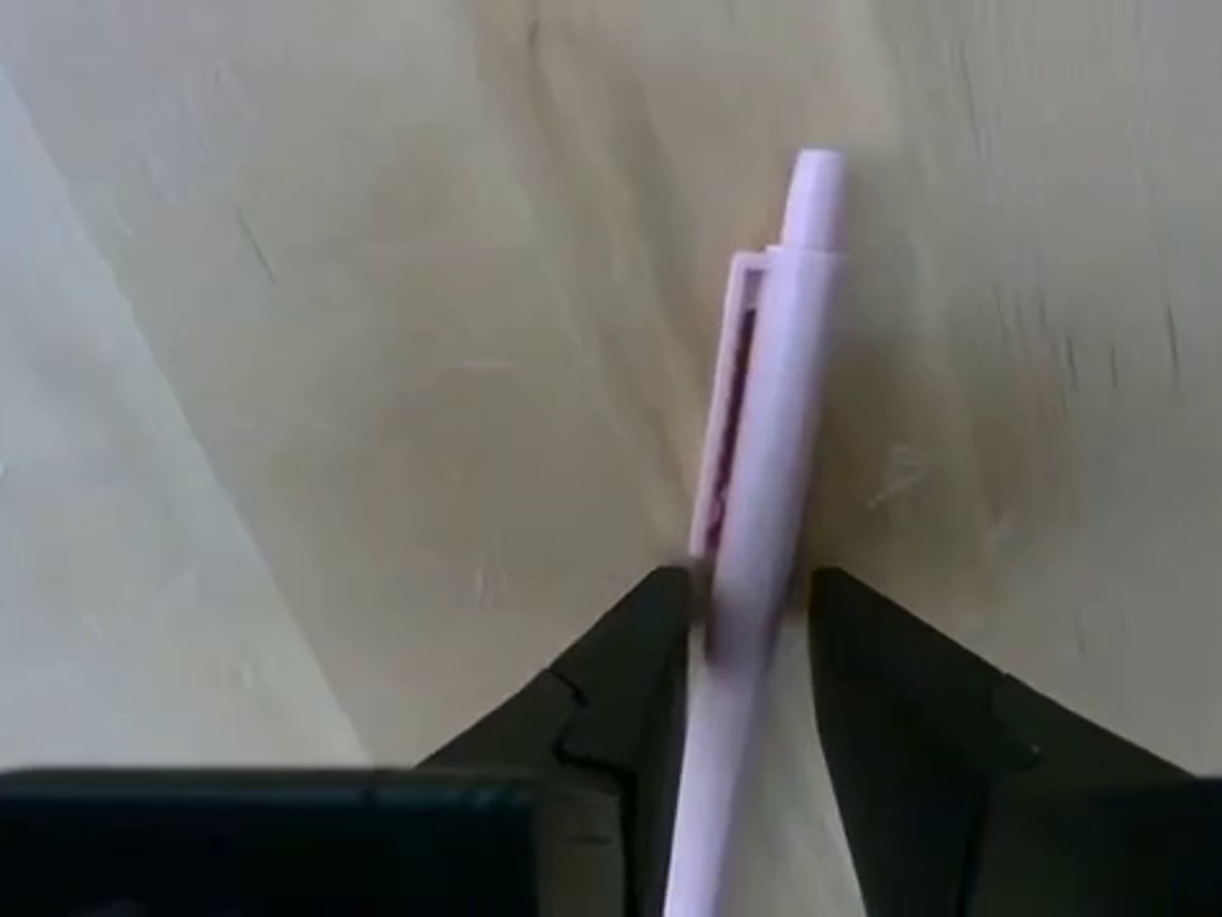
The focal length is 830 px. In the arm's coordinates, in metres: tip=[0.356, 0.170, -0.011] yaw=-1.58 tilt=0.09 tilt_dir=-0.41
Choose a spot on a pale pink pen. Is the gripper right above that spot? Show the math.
Pale pink pen: at (754, 434)
Going straight down, the gripper lands at: (761, 609)
Offset right in the image ≈ -0.001 m
Offset up in the image ≈ 0.026 m
Image right, in the arm's axes = (cos(yaw), sin(yaw)) = (cos(-1.58), sin(-1.58)) = (-0.009, -1.000)
Image up, in the arm's axes = (-sin(yaw), cos(yaw)) = (1.000, -0.009)
Move = offset right × image right + offset up × image up = -0.001 × (-0.009, -1.000) + 0.026 × (1.000, -0.009) = (0.026, 0.001) m
Target = tip + move = (0.356, 0.170) + (0.026, 0.001) = (0.382, 0.171) m
Length of the move = √(0.026² + 0.001²) = 0.026 m
Lined up (within 0.02 m)? 0.026 ≥ 0.02, so no
